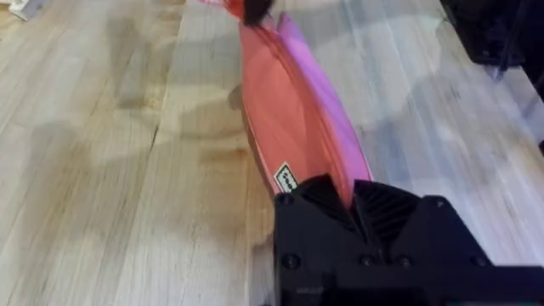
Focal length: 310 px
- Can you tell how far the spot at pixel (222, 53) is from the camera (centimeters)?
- I'd estimate 36.0cm.
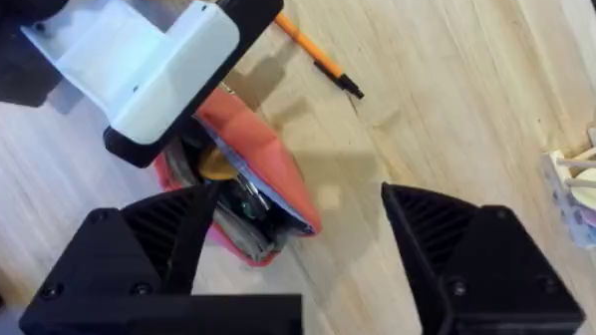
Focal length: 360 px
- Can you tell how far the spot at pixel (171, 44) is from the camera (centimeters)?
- I'd estimate 18.9cm.
